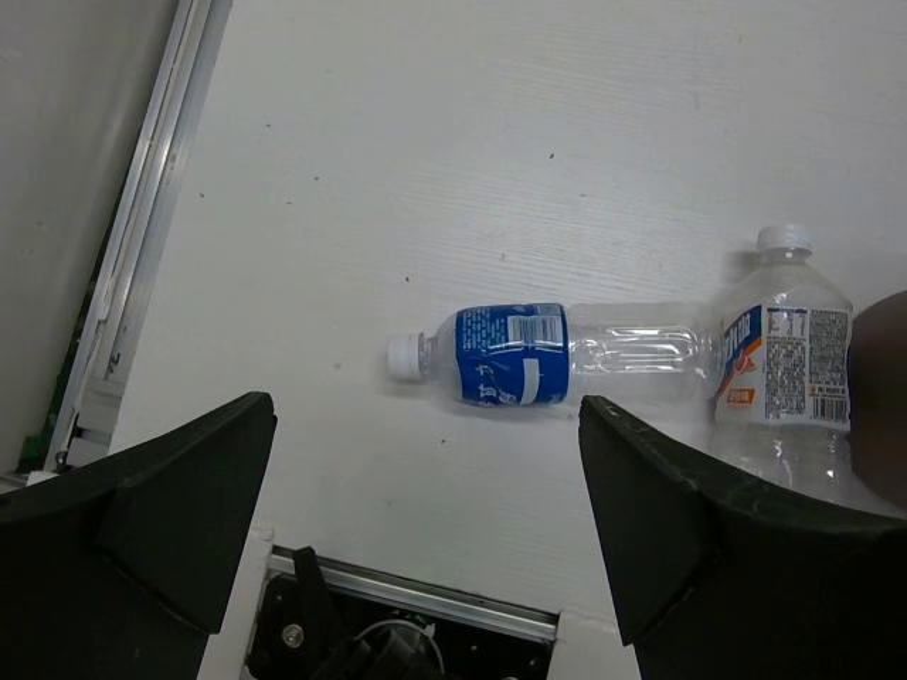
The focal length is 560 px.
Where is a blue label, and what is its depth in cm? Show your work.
Pixel: (512, 346)
Edge pixels: (456, 357), (568, 352)
Apparent size = √((568 - 456)² + (357 - 352)²) = 112 px
True size ≈ 6.8 cm
Depth = focal length × true size / apparent size = 560 × 6.8 / 112 = 34.0 cm
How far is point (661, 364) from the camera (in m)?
0.391
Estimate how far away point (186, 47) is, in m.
0.463
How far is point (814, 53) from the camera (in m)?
0.408
